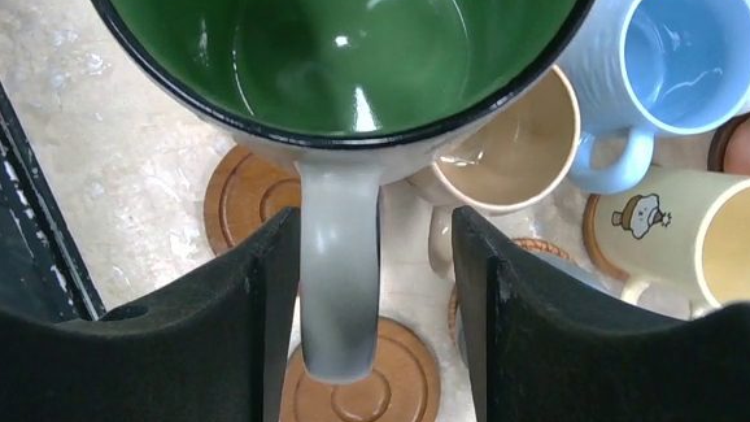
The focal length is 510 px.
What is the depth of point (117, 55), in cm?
30.7
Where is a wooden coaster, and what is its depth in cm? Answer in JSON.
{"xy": [370, 421], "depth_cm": 34.3}
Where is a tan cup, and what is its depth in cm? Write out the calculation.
Position in the image: (518, 157)
Edges: (430, 229), (579, 114)
Apparent size = √((579 - 430)² + (229 - 114)²) = 188 px
True size ≈ 10.5 cm
Distance from the camera = focal length · true size / apparent size = 510 · 10.5 / 188 = 28.5 cm
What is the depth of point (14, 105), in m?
0.298
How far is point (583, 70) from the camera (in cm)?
29.5
